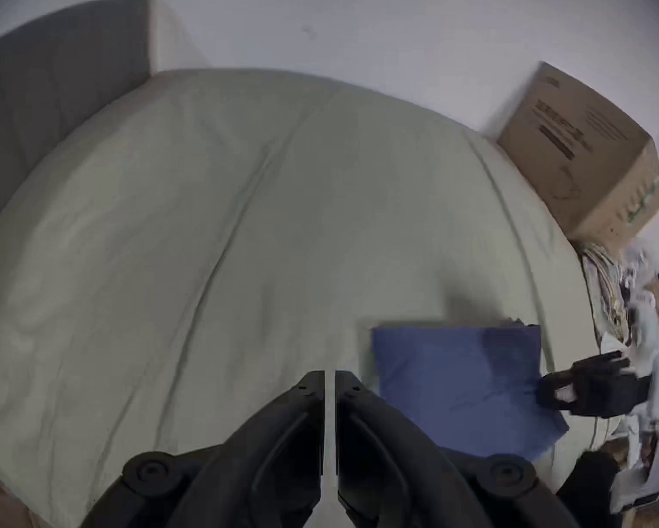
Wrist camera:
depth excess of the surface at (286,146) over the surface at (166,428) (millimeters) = 243
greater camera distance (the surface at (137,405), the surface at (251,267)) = surface at (251,267)
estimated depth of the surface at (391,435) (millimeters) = 59
